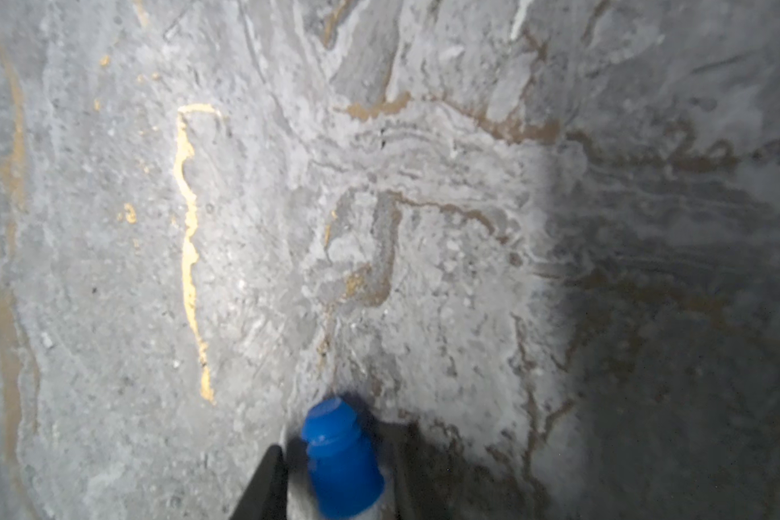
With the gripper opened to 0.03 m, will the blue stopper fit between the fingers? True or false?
true

